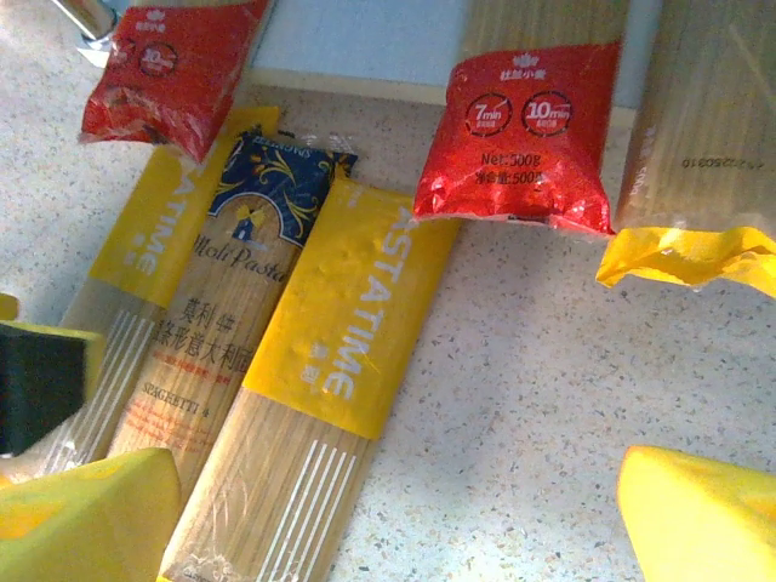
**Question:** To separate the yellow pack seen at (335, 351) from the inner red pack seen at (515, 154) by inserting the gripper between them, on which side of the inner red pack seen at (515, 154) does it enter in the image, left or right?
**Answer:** Left.

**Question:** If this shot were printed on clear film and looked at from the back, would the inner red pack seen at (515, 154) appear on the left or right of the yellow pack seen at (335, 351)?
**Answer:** Left.

